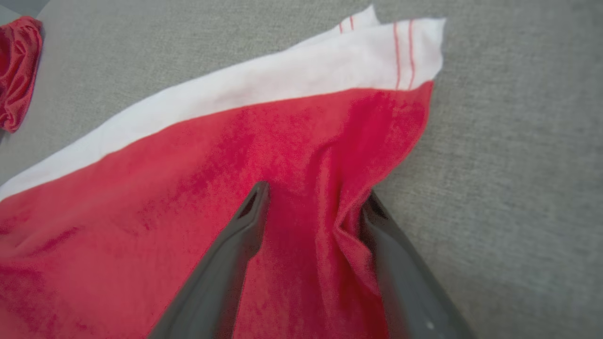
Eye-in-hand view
From the camera, how far is the spot at pixel (90, 119), in millimetres? Answer in JSON.
=> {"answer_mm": 184}
How distant is the spot at pixel (281, 36) from the spot at pixel (351, 209), in millimetres? Answer in JSON.
=> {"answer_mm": 102}
Quick check: how far is the spot at pixel (56, 73) from the spot at pixel (90, 119), in millimetres? Answer in JSON.
=> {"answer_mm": 115}
What's the camera depth reading for the spot at pixel (458, 44), in millimetres? Answer in JSON.
=> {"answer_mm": 95}
Please tell me the depth of the spot at pixel (364, 135) as seen from the camera. I need it in millimetres. Answer in JSON.
=> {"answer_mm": 97}
Camera distance of the spot at pixel (281, 36), in millimetres? Answer in JSON.
=> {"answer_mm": 128}
Give me the range from the camera to the spot at pixel (56, 73). I need it in millimetres. Answer in JSON.
=> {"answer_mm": 231}
The spot at pixel (391, 118) to the spot at pixel (364, 135), how far, in millimetres? Answer in JSON.
=> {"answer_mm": 12}
